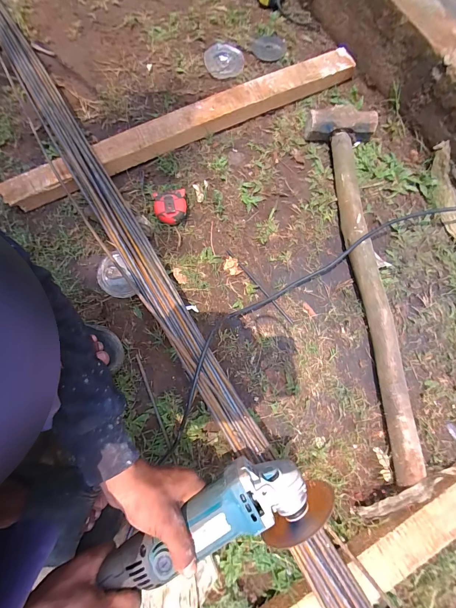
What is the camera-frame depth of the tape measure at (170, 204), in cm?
54.1
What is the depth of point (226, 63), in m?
0.622
